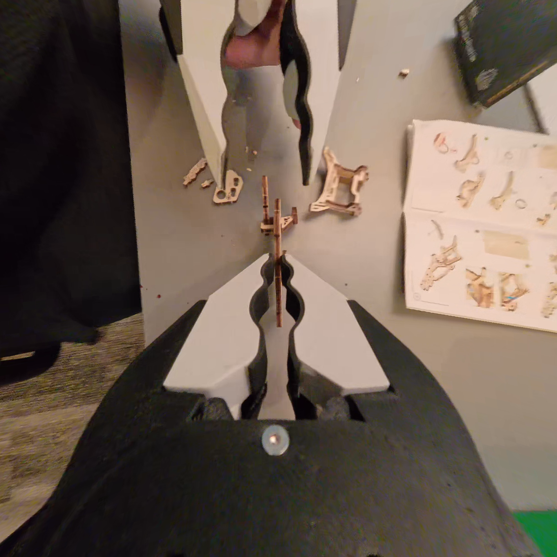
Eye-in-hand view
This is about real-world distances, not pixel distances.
the spot at <499, 178> ↔ the spot at <304, 165> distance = 18 cm
Euclidean the spot at <414, 153>–the spot at <147, 314> = 26 cm
viewer distance to the spot at <441, 7> = 25 cm
the spot at <147, 314> depth estimate = 18 cm
farther one between the spot at <304, 165> and the spot at <372, 233> = the spot at <372, 233>
the spot at <499, 178> range from camera = 21 cm
the spot at <372, 233> to the spot at <441, 7> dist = 27 cm
